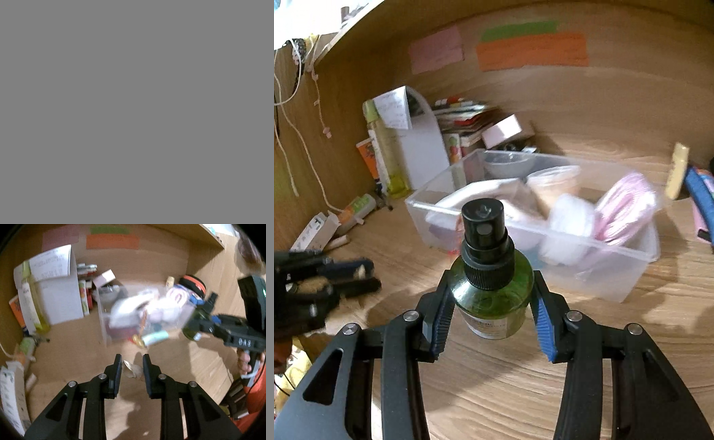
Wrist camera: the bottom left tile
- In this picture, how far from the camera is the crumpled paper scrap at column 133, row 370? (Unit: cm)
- About 10.9 centimetres.
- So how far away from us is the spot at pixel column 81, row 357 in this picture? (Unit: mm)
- About 185 millimetres.
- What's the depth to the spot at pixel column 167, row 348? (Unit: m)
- About 0.222 metres.
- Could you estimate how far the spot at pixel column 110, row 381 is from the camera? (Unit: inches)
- About 3.0 inches.
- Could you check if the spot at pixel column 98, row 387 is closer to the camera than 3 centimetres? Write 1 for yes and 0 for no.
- 0
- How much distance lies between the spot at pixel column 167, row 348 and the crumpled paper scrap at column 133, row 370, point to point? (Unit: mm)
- About 138 millimetres.
